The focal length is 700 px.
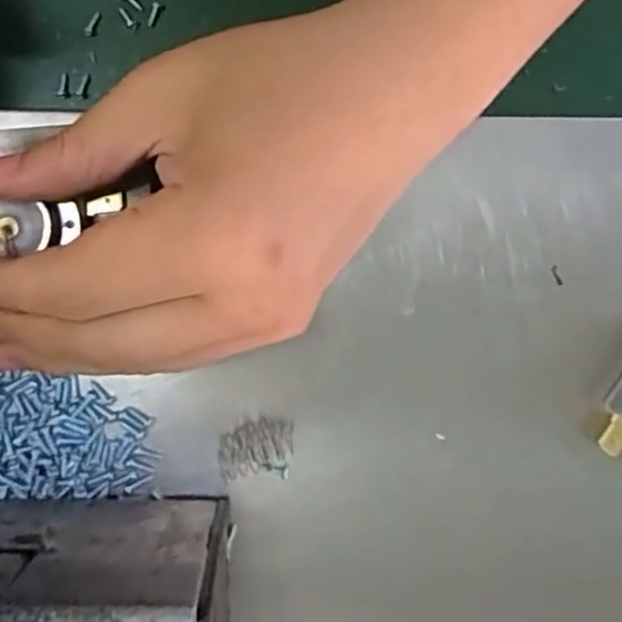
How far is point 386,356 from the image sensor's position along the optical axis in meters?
0.266

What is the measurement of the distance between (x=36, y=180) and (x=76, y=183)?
11 mm

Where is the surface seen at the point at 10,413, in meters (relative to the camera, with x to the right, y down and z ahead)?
(-0.099, 0.033, 0.236)

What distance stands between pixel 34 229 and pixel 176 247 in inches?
2.21

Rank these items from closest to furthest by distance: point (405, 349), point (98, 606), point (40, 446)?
point (98, 606)
point (40, 446)
point (405, 349)

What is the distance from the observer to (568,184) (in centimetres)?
25.1

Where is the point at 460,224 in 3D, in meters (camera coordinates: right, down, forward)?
(0.050, -0.030, 0.240)

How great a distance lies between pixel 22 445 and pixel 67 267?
3.56 inches

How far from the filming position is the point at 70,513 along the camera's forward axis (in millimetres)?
241

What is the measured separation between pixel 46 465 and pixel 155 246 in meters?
0.109

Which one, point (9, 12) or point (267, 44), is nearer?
point (267, 44)

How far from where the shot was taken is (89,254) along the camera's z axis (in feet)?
0.554

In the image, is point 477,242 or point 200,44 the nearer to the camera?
point 200,44

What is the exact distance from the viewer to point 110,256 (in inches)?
6.55

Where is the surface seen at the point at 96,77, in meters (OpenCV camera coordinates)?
(-0.082, -0.089, 0.252)

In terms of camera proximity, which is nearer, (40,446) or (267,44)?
(267,44)

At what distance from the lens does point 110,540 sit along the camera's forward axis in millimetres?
202

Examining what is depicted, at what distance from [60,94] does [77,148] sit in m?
0.079

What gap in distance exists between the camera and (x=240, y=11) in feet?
0.836

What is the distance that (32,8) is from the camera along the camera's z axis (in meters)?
0.247

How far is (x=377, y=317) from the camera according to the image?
25.9cm

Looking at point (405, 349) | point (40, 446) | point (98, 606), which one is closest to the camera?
point (98, 606)

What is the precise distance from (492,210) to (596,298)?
0.147 ft
